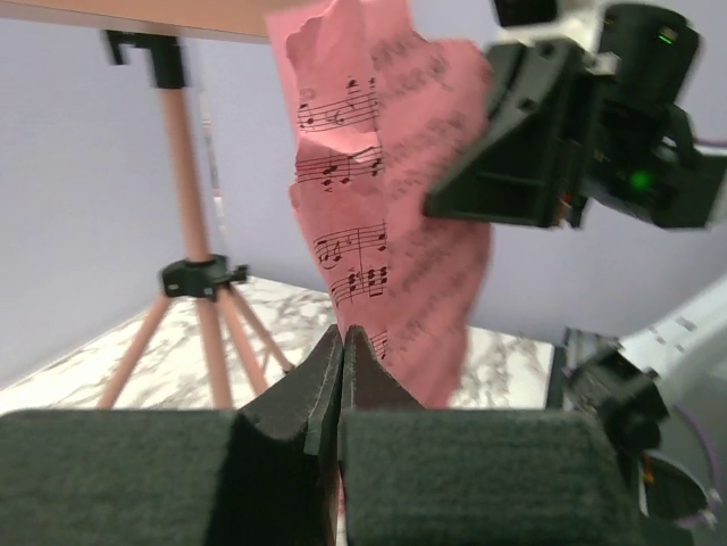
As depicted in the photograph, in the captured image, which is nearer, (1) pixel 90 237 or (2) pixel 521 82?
(2) pixel 521 82

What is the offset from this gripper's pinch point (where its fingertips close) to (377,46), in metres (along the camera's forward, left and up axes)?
(0.037, -0.011, 0.116)

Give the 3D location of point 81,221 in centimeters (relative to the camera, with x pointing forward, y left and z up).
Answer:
(71.2, 46.2, 9.2)

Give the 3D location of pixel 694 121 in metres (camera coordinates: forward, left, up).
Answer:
(0.586, -0.436, 0.209)

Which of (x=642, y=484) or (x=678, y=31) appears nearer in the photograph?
(x=678, y=31)

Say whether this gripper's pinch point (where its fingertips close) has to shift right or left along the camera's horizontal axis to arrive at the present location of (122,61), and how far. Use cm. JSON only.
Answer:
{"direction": "left", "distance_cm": 16.2}

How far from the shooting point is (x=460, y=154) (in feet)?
0.736

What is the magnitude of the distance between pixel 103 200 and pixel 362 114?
29.60 inches

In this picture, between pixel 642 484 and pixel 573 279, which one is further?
pixel 573 279

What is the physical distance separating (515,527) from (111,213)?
2.838 ft

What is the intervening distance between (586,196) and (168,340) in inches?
26.65

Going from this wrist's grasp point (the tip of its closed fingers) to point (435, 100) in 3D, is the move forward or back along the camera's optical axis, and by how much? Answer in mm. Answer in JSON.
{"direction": "forward", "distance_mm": 56}

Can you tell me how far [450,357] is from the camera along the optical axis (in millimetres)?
257

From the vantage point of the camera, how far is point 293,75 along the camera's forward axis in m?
0.131

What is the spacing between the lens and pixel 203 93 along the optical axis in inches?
35.27

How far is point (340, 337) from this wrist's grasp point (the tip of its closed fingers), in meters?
0.019

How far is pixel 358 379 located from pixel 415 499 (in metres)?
0.067

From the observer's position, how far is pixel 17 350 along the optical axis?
0.657 meters

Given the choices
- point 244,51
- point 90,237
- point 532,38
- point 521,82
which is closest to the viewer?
point 521,82

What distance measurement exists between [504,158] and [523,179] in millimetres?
19

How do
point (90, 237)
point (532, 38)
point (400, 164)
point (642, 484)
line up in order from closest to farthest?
1. point (400, 164)
2. point (532, 38)
3. point (642, 484)
4. point (90, 237)

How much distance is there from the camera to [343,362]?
110 mm

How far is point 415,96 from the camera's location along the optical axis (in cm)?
19.9

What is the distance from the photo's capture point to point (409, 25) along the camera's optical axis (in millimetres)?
192

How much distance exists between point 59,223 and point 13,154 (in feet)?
0.374

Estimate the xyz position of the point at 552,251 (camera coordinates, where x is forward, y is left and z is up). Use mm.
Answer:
(735, -307, 44)

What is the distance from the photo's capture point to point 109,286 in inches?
30.58
